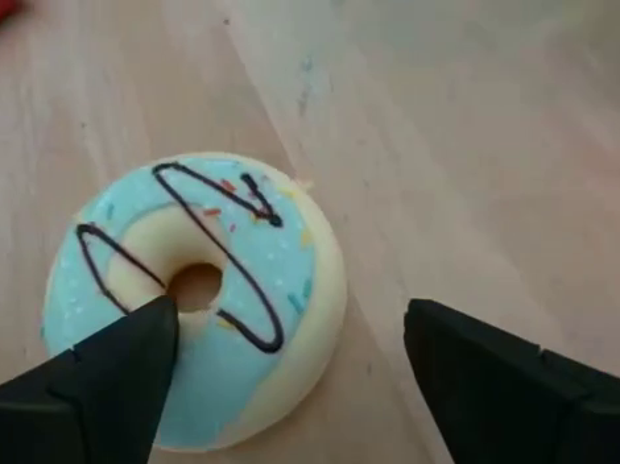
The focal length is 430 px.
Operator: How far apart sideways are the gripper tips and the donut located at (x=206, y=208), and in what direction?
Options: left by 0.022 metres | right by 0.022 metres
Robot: left by 0.022 metres
